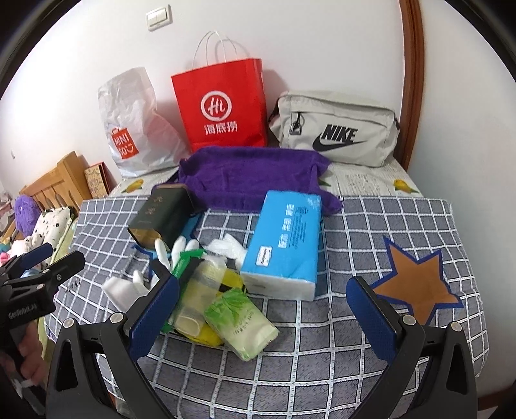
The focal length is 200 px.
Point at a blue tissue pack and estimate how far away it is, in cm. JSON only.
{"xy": [280, 264], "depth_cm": 22.0}
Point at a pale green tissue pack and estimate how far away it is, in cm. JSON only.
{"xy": [241, 325], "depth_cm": 19.1}
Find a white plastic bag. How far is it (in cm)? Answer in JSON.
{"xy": [144, 143], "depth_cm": 44.6}
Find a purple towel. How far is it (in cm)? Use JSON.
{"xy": [224, 178], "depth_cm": 45.3}
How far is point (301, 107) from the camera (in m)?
0.444
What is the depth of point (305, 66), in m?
0.456
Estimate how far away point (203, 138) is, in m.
0.525
